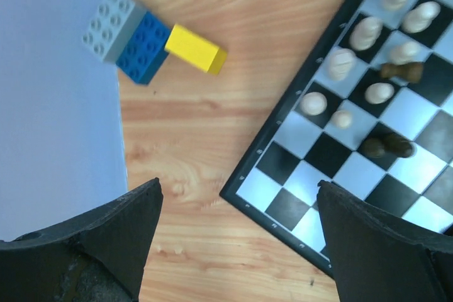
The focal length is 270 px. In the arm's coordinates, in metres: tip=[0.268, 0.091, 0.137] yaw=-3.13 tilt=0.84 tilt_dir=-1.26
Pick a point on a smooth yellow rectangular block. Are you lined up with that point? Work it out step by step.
Smooth yellow rectangular block: at (186, 45)
Where the gripper would land, going straight down: (276, 161)
Error right in the picture ~ -0.082 m
Error up in the picture ~ 0.105 m
Picture right, in the arm's axes = (cos(yaw), sin(yaw)) = (cos(-3.13), sin(-3.13)) = (-1.000, -0.012)
Picture up, in the arm's axes = (-sin(yaw), cos(yaw)) = (0.012, -1.000)
Move = error right * picture right + error up * picture up = -0.082 * (-1.000, -0.012) + 0.105 * (0.012, -1.000) = (0.083, -0.104) m
New position = tip + move = (0.268, 0.091) + (0.083, -0.104) = (0.351, -0.013) m
Distance to move = sqrt(0.083**2 + (-0.104)**2) = 0.133 m
Lined up (within 0.02 m)? 0.133 >= 0.02, so no
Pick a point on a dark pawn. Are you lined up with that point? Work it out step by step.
Dark pawn: at (397, 144)
Where the gripper would land, going straight down: (276, 161)
Error right in the picture ~ 0.096 m
Error up in the picture ~ 0.020 m
Picture right, in the arm's axes = (cos(yaw), sin(yaw)) = (cos(-3.13), sin(-3.13)) = (-1.000, -0.012)
Picture up, in the arm's axes = (-sin(yaw), cos(yaw)) = (0.012, -1.000)
Move = error right * picture right + error up * picture up = 0.096 * (-1.000, -0.012) + 0.020 * (0.012, -1.000) = (-0.096, -0.021) m
New position = tip + move = (0.268, 0.091) + (-0.096, -0.021) = (0.172, 0.070) m
Distance to move = sqrt((-0.096)**2 + (-0.021)**2) = 0.098 m
Lined up (within 0.02 m)? 0.098 >= 0.02, so no
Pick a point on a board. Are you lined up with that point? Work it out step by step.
Board: at (443, 111)
Where the gripper would land, going straight down: (276, 161)
Error right in the picture ~ 0.132 m
Error up in the picture ~ 0.045 m
Picture right, in the arm's axes = (cos(yaw), sin(yaw)) = (cos(-3.13), sin(-3.13)) = (-1.000, -0.012)
Picture up, in the arm's axes = (-sin(yaw), cos(yaw)) = (0.012, -1.000)
Move = error right * picture right + error up * picture up = 0.132 * (-1.000, -0.012) + 0.045 * (0.012, -1.000) = (-0.131, -0.047) m
New position = tip + move = (0.268, 0.091) + (-0.131, -0.047) = (0.137, 0.044) m
Distance to move = sqrt((-0.131)**2 + (-0.047)**2) = 0.139 m
Lined up (within 0.02 m)? 0.139 >= 0.02, so no
